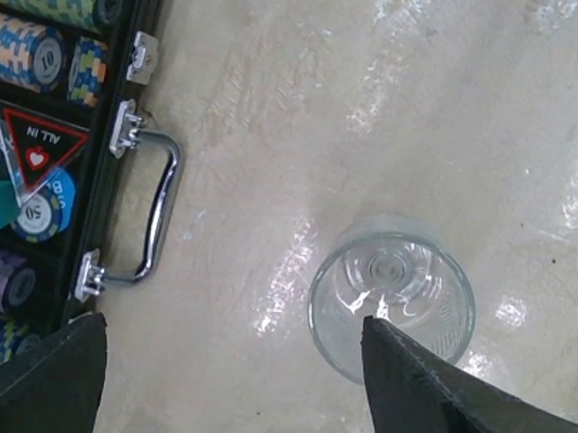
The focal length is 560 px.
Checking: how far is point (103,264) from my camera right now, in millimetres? 369 millimetres.
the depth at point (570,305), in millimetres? 323 millimetres.
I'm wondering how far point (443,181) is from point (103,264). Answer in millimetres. 225 millimetres.
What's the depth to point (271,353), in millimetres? 358 millimetres.
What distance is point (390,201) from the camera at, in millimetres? 334 millimetres.
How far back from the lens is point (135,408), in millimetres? 380 millimetres.
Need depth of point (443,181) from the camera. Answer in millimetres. 328 millimetres.
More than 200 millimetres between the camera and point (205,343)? Yes.
